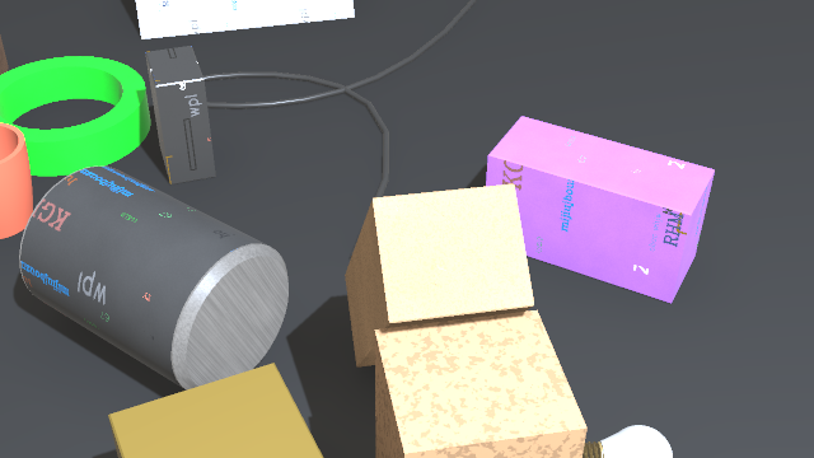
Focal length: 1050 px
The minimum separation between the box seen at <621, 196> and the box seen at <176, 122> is 6.5 inches.
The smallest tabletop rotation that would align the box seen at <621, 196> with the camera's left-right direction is 28 degrees.
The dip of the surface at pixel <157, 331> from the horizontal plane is 69 degrees.
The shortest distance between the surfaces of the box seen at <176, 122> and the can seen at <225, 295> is 2.6 inches.
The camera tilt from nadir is 52 degrees.
